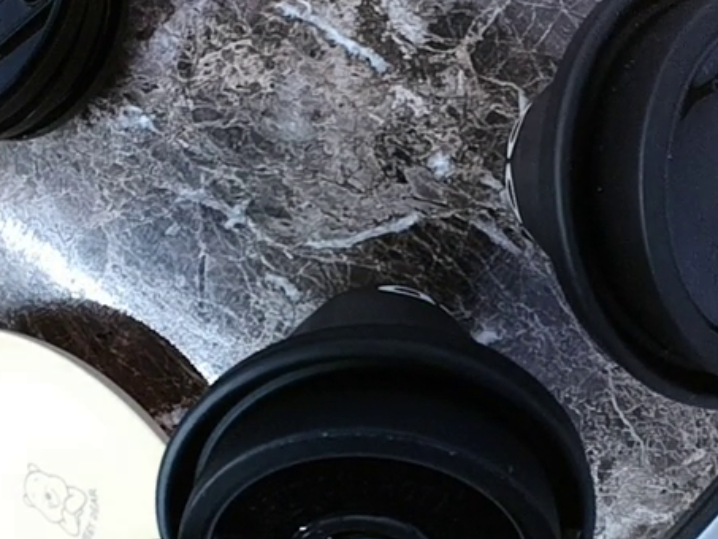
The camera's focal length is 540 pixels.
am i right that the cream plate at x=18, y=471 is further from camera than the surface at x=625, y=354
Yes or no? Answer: Yes
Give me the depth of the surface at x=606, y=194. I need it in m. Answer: The camera is 0.078 m from the surface at x=606, y=194.
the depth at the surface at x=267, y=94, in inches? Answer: 7.4 in or so.
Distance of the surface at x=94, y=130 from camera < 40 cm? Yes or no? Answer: Yes
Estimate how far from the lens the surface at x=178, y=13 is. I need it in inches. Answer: 7.3 in, roughly.
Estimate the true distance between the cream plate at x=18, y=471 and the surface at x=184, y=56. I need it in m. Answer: About 0.211 m apart.
